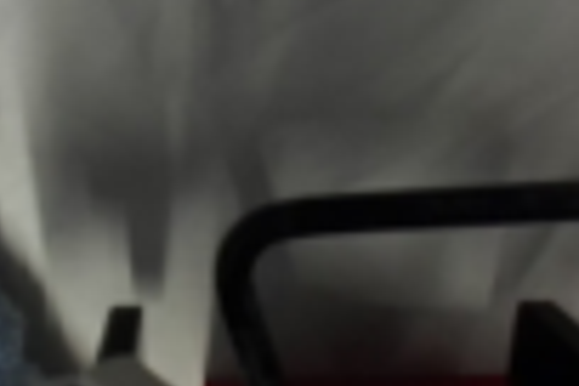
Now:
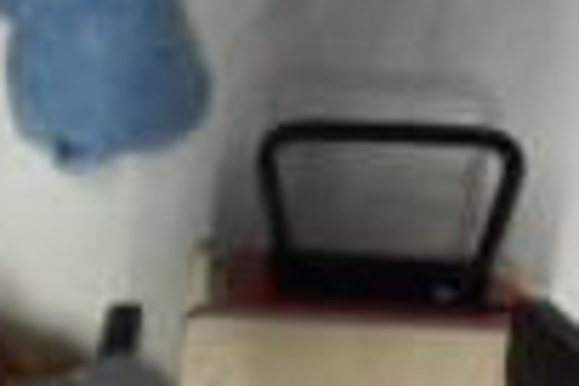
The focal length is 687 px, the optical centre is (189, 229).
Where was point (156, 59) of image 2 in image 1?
out of view
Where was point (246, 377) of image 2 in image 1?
out of view
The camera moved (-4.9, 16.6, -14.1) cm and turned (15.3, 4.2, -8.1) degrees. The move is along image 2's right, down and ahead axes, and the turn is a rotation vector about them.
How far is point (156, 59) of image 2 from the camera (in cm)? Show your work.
Same point in image 1: out of view, so can't triangulate
Depth by eye ≈ 26.8 cm
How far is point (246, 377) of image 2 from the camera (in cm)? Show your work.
Same point in image 1: out of view, so can't triangulate
Depth by eye ≈ 22.4 cm
